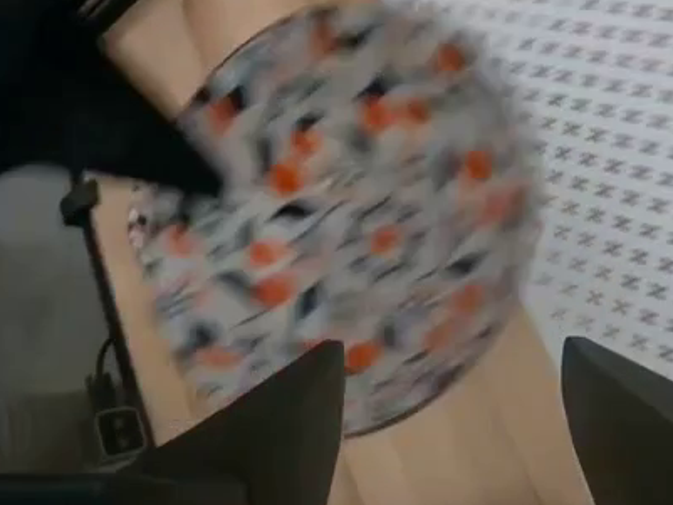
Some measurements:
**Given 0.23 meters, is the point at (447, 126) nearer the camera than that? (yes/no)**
yes

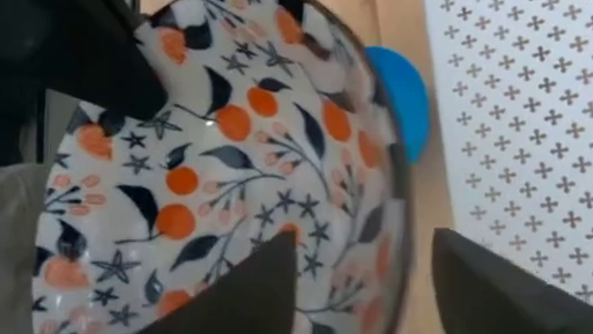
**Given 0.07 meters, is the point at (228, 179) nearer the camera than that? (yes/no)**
no

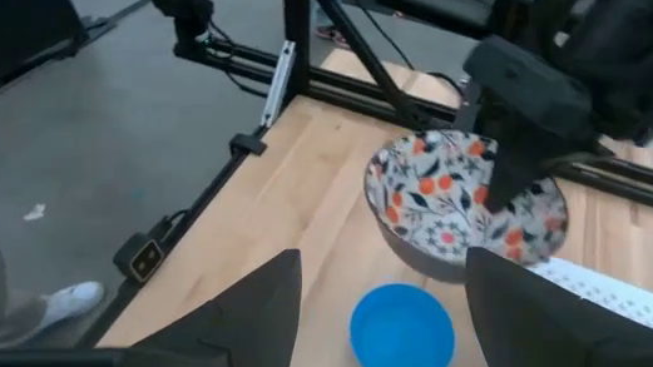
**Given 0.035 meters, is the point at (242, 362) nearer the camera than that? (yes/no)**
no

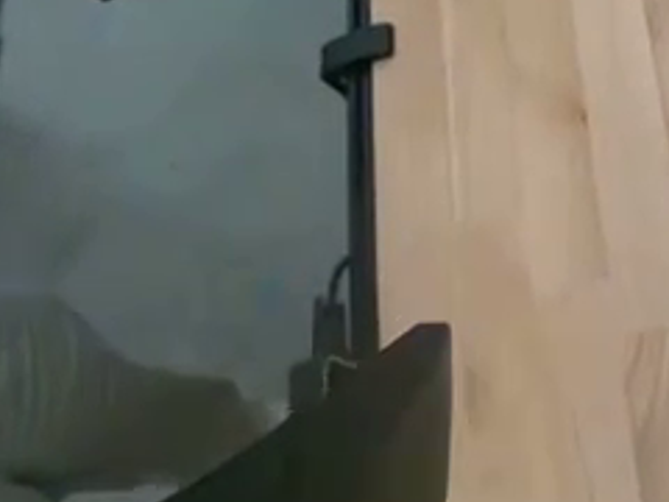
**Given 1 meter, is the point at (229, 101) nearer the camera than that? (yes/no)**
no

